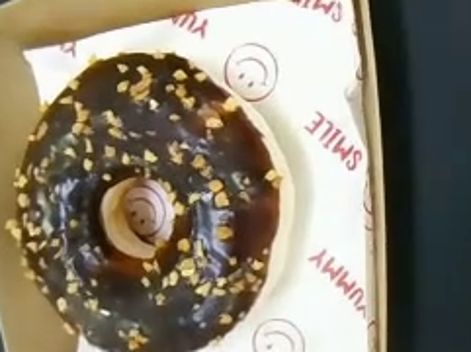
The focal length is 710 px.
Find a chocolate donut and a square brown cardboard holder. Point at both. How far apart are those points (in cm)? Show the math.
Chocolate donut: at (141, 137), depth ~ 19.9 cm
Square brown cardboard holder: at (81, 8), depth ~ 20.6 cm
Offset across the image ~ 5.0 cm
Depth offset = 20.6 - 19.9 = 0.7 cm
Distance = sqrt(offset across the image**2 + depth offset**2) = sqrt(5.0**2 + 0.7**2) = 5.0 cm
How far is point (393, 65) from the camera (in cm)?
20.8
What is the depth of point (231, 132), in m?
0.195
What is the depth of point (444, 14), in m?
0.200
